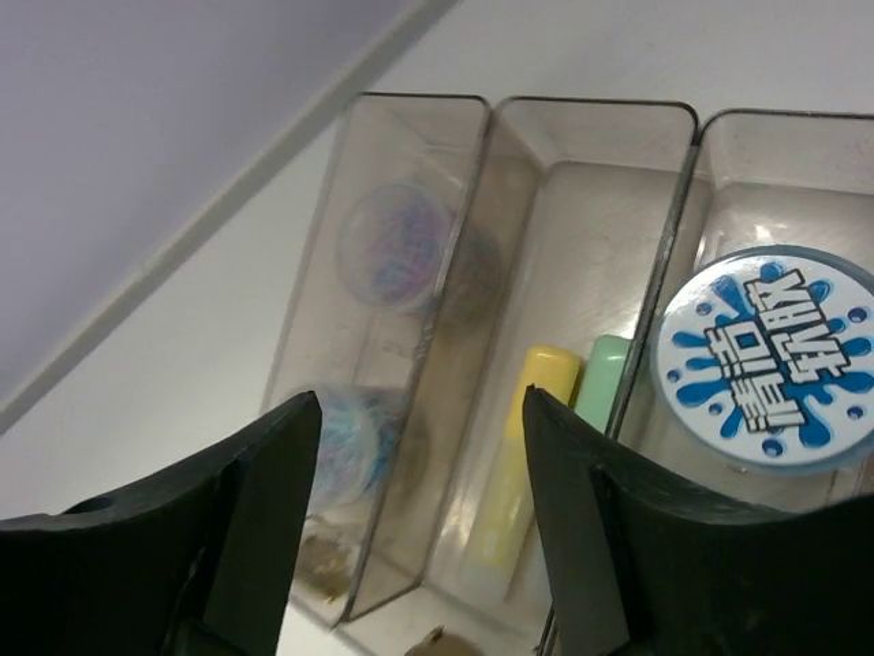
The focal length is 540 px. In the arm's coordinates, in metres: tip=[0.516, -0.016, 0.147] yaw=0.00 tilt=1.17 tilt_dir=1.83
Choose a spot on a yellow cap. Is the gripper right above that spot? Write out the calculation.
Yellow cap: at (551, 368)
Spot straight below the gripper: (553, 421)
Offset right in the image ≈ 0.005 m
Offset up in the image ≈ 0.021 m
Image right, in the arm's axes = (cos(yaw), sin(yaw)) = (cos(0.00), sin(0.00)) = (1.000, 0.000)
Image up, in the arm's axes = (-sin(yaw), cos(yaw)) = (0.000, 1.000)
Move = offset right · image right + offset up · image up = 0.005 · (1.000, 0.000) + 0.021 · (0.000, 1.000) = (0.005, 0.021) m
Goal = tip + move = (0.516, -0.016) + (0.005, 0.021) = (0.521, 0.005) m
Distance to move = √(0.005² + 0.021²) = 0.022 m
Lined up (within 0.02 m)? 0.022 ≥ 0.02, so no
